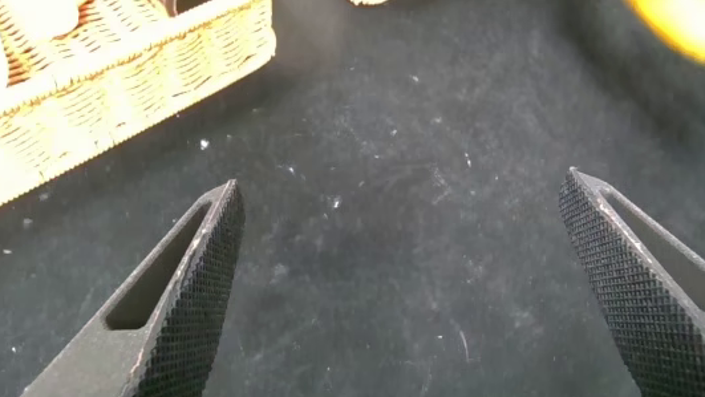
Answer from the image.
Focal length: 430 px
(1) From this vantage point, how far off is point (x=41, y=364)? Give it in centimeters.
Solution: Roughly 21.1 cm.
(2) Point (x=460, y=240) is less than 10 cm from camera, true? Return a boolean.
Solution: False
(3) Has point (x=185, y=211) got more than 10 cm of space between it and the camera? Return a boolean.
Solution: True
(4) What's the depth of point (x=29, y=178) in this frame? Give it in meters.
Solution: Roughly 0.238 m.
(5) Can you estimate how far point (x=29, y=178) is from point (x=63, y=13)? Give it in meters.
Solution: Roughly 0.106 m.
